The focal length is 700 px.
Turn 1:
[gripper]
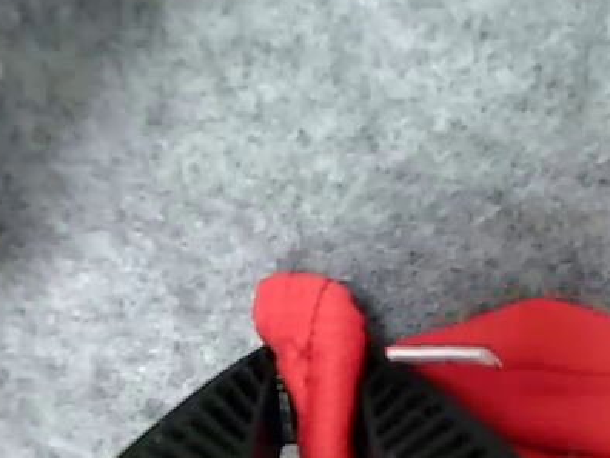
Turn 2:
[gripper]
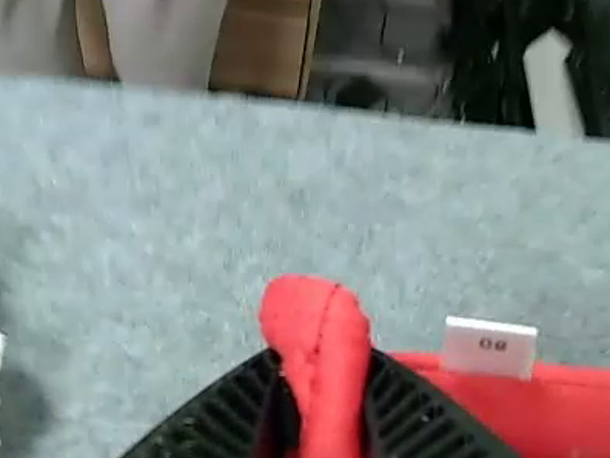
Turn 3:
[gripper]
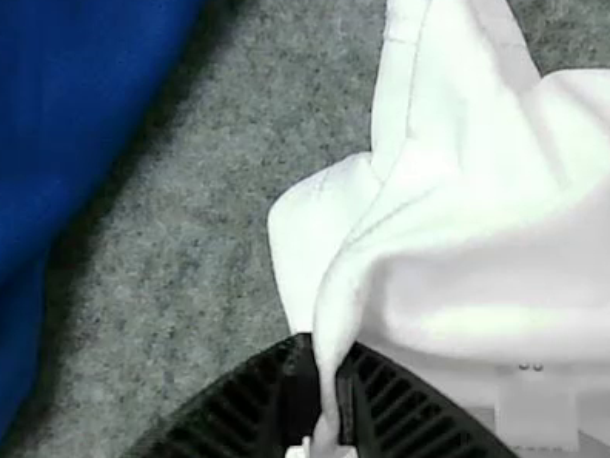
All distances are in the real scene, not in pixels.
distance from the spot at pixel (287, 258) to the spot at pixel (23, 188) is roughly six centimetres
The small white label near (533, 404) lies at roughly fourteen centimetres from the camera.
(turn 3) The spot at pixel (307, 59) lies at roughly seventeen centimetres from the camera.
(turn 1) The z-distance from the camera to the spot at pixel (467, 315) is thirteen centimetres.
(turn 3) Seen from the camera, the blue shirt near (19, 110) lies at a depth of fifteen centimetres.
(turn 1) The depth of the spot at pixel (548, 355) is twelve centimetres.
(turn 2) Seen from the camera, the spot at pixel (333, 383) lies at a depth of twelve centimetres.
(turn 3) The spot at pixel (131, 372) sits seventeen centimetres from the camera.
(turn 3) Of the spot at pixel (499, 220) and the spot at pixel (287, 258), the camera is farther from the spot at pixel (287, 258).
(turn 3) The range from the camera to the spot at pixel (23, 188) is fifteen centimetres.
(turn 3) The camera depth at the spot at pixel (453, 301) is fourteen centimetres.
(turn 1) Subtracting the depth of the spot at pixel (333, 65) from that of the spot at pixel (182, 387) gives two centimetres.
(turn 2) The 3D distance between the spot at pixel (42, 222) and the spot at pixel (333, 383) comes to thirty-six centimetres.
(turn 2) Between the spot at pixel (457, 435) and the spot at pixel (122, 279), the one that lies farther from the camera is the spot at pixel (122, 279).
